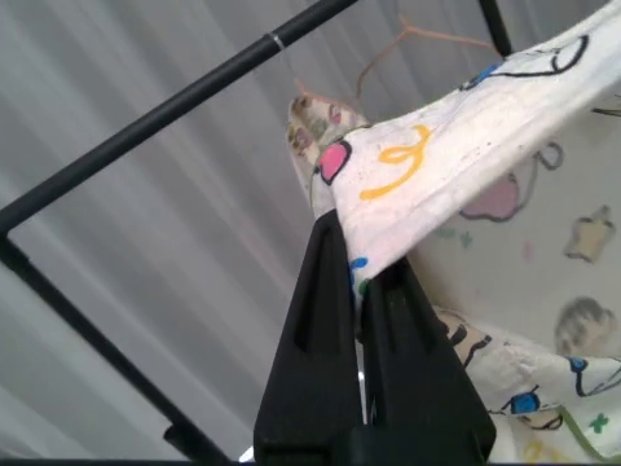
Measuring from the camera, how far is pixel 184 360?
129.7 centimetres

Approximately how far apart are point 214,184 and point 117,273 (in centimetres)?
37.0

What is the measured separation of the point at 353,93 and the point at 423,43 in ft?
0.847

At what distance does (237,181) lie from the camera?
3.911ft

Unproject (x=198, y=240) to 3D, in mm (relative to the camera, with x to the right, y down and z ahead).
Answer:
(-325, 22, 1219)

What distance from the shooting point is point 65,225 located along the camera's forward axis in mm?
1090

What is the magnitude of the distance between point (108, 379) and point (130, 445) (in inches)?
10.65

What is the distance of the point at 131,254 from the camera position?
117.4 cm

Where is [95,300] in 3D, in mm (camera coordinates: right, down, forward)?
(-608, 193, 1178)

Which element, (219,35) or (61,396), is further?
(61,396)

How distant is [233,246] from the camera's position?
4.110 ft

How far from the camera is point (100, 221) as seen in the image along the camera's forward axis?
3.675 ft

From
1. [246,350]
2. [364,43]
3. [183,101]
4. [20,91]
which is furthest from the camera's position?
[246,350]

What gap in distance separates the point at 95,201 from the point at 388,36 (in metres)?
0.914

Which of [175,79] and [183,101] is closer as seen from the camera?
[183,101]

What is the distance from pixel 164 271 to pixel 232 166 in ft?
1.192

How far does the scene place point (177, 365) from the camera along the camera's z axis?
4.256 ft

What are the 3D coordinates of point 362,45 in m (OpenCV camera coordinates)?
(0.144, -0.513, 1.153)

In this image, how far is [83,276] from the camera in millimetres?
1148

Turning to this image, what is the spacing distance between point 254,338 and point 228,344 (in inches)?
3.32

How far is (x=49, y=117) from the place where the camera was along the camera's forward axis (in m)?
1.019

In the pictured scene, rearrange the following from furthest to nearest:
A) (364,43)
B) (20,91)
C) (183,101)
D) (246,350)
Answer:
(246,350) > (364,43) > (20,91) > (183,101)

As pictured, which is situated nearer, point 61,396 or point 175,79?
point 175,79
